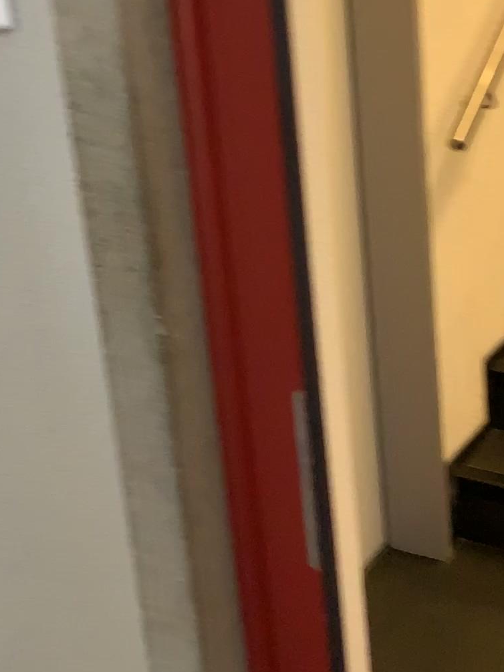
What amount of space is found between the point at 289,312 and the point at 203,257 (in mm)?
120

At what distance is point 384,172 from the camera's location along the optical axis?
241cm

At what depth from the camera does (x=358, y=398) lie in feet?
8.53

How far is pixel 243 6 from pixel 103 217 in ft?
0.81

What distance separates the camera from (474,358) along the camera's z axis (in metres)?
2.87

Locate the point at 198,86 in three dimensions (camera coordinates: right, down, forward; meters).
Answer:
(-0.05, -0.24, 1.02)

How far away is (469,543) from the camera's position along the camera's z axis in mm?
2770

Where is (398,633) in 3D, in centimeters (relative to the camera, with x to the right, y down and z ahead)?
(32, 65, 247)

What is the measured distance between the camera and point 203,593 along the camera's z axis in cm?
118

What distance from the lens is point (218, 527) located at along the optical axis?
1.18 meters

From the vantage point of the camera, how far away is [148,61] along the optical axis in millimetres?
972

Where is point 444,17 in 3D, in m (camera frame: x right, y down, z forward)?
(0.45, -0.74, 2.45)

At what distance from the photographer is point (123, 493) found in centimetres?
110

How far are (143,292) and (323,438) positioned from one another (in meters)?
0.30

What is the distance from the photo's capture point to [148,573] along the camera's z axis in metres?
1.14
